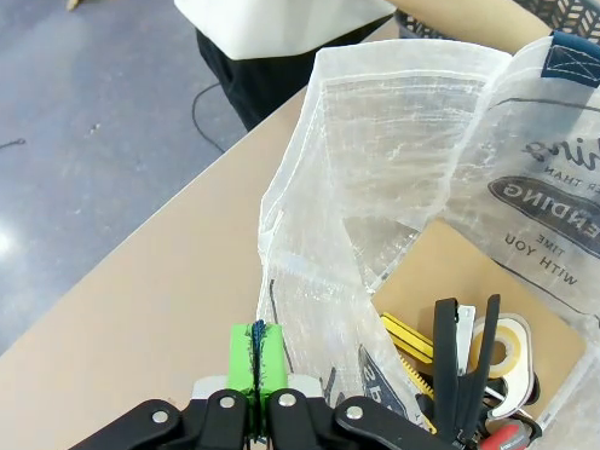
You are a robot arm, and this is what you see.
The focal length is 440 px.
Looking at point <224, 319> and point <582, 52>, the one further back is point <224, 319>.
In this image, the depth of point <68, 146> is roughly 156 cm.
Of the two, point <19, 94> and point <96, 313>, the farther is point <19, 94>.
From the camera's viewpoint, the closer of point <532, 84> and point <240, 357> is point <240, 357>.
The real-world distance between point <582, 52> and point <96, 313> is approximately 47 cm.
